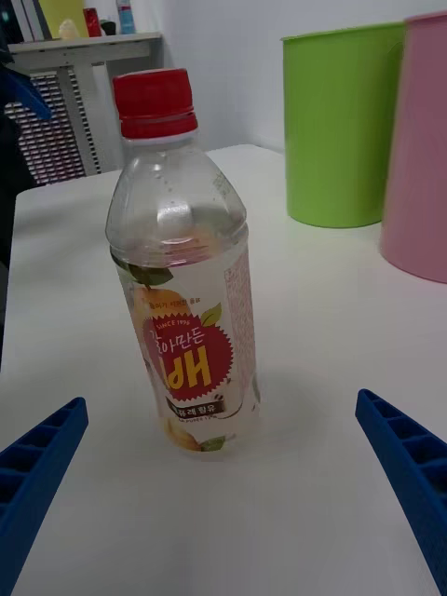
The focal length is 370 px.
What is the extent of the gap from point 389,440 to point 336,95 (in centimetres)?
41.4

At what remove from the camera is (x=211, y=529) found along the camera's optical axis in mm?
194

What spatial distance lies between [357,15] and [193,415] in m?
0.69

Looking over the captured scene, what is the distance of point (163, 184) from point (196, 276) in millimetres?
40

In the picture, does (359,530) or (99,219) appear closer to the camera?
(359,530)

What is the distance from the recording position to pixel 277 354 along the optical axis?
302 millimetres

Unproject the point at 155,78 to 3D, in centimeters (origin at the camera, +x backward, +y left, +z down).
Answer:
(-13.3, 2.3, -8.2)

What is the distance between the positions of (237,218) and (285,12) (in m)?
0.80

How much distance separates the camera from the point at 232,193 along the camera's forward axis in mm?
166

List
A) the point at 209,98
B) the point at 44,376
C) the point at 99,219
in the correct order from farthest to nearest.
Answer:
the point at 209,98 → the point at 99,219 → the point at 44,376

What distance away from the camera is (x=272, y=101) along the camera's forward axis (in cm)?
85.6

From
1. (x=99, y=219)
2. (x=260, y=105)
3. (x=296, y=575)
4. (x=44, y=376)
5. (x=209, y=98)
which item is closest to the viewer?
(x=296, y=575)

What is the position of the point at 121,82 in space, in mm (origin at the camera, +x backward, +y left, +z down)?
(-135, 37, -82)

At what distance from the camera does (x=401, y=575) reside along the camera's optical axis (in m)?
0.17

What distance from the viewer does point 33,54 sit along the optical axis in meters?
1.28

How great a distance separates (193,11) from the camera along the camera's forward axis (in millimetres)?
1081

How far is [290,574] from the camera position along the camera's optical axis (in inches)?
6.83

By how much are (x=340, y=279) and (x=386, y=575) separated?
0.27 meters

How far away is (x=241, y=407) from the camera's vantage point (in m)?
0.21

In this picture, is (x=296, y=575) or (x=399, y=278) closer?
(x=296, y=575)

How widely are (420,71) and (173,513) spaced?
37.9 cm

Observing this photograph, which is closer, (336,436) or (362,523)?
(362,523)

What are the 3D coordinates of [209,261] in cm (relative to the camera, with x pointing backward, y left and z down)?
(-15.7, 0.5, -1.7)
